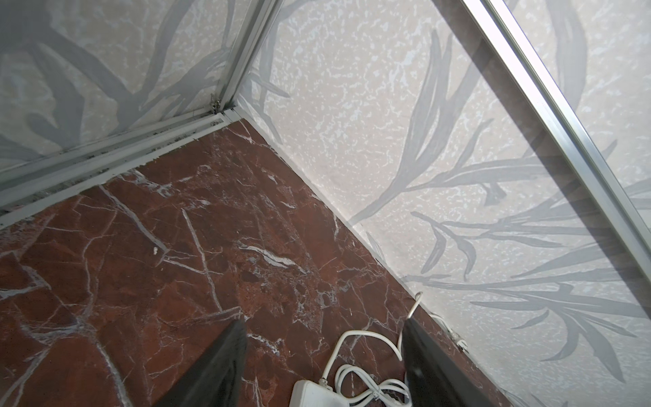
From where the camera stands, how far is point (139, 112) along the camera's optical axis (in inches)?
14.38

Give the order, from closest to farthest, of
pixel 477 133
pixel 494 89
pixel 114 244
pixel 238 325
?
pixel 238 325 → pixel 114 244 → pixel 494 89 → pixel 477 133

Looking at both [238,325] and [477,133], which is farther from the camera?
[477,133]

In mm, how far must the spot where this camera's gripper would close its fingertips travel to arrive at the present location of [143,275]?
266

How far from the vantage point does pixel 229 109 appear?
494mm

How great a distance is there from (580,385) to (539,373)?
0.081 m

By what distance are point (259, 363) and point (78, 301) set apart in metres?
0.200

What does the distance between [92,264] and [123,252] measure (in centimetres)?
2.6

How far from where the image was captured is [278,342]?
320mm

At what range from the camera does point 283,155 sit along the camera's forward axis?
53.3cm

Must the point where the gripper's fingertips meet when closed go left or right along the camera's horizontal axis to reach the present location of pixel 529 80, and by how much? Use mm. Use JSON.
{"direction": "right", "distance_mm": 272}

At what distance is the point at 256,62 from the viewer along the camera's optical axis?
1.500ft

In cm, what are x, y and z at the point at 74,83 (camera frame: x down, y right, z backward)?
(-12.6, -28.4, -25.9)

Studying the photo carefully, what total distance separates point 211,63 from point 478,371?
92.5 cm

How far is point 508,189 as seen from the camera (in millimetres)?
412

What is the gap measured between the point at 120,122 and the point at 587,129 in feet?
2.287

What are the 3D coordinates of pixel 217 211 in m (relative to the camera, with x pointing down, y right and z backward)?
(0.013, -0.165, -0.352)

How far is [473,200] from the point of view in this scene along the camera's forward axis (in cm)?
44.4

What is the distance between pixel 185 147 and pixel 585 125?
1.987 ft

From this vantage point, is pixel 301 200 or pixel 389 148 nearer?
pixel 389 148

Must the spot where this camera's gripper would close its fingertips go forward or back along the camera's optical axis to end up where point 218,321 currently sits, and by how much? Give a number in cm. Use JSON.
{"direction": "forward", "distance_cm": 19.2}

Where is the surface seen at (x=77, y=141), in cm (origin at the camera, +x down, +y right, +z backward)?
(-7.8, -33.9, -31.3)

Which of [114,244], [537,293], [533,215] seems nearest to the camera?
[114,244]

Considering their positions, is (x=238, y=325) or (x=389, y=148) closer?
(x=238, y=325)

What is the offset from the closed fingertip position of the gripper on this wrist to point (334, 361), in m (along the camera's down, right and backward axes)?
(0.174, 0.015, -0.251)

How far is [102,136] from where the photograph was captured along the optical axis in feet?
1.119

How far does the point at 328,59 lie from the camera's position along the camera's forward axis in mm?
409
